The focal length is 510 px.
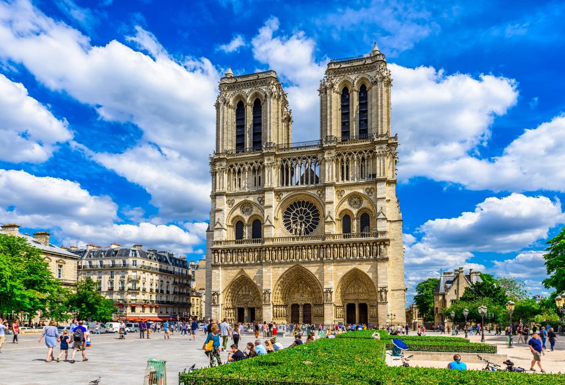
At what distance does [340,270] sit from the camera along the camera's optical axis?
48.8 meters

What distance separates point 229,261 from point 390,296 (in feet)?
53.5

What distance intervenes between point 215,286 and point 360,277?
14599 millimetres

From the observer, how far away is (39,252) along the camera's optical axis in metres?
41.3

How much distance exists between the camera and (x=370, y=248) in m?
48.2

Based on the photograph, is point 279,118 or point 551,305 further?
point 279,118

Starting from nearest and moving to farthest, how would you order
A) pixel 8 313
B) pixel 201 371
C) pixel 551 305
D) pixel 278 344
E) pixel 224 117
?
pixel 201 371
pixel 278 344
pixel 8 313
pixel 551 305
pixel 224 117

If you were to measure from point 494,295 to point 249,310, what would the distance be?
26.9 metres

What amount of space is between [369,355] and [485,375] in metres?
4.22

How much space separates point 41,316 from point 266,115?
1158 inches

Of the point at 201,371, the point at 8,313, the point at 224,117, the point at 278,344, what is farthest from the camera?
the point at 224,117

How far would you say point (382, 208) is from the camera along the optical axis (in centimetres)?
4872

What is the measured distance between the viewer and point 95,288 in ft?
176

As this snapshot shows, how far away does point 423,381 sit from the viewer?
9297mm

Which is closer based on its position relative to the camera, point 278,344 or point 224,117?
point 278,344

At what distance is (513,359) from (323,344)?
9.50 m

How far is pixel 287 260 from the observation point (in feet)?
165

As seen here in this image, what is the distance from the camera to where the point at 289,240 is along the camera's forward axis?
50781mm

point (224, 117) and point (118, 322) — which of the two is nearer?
point (118, 322)

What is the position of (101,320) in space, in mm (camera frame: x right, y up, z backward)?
(-17443, -12292, -49469)

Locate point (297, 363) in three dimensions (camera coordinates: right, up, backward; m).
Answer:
(0.33, -3.69, -11.07)

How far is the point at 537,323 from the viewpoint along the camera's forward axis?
5359cm

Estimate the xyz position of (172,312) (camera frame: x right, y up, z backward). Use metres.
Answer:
(-14.80, -16.14, -69.12)
